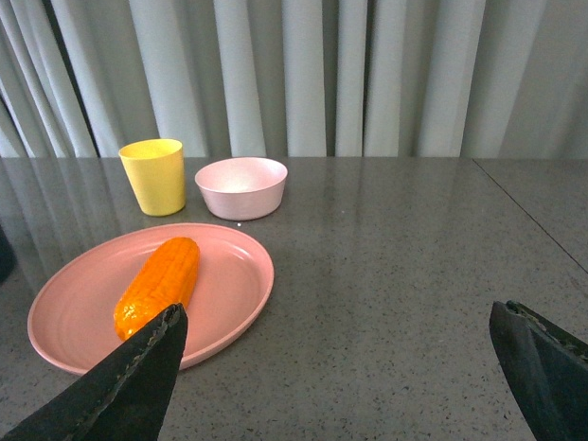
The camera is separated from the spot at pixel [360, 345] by 29.9 centimetres.
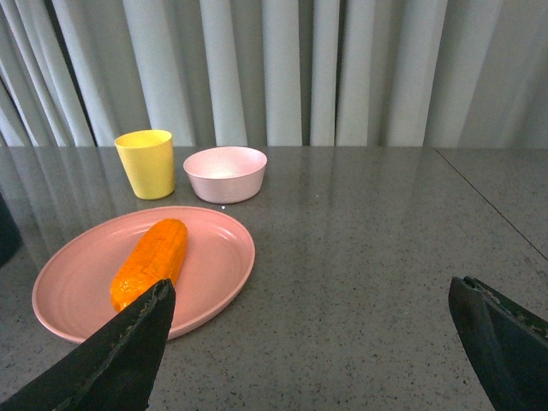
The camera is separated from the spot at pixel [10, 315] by 30.9 centimetres.
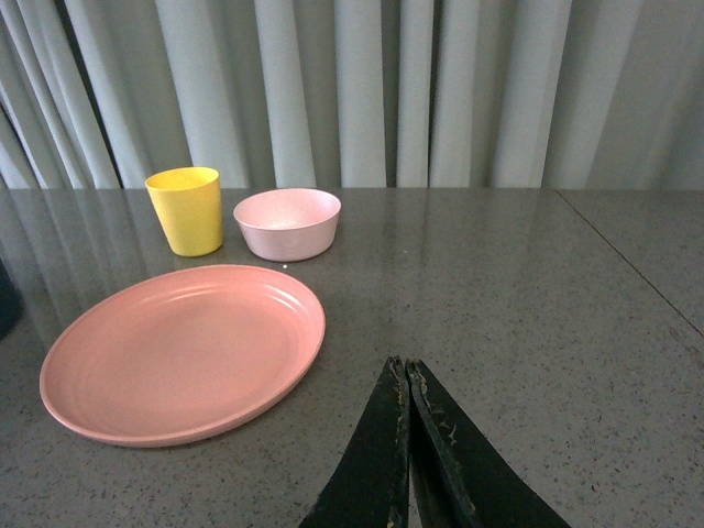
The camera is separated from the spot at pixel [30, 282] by 45.8 centimetres.
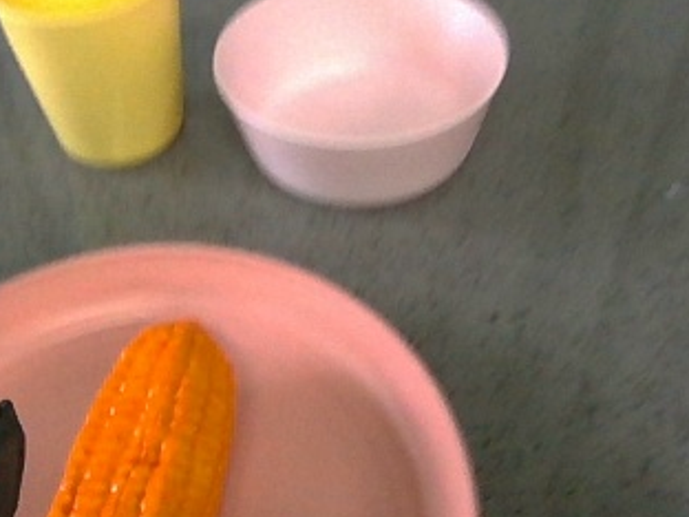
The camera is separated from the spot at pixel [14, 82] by 44.6 centimetres.
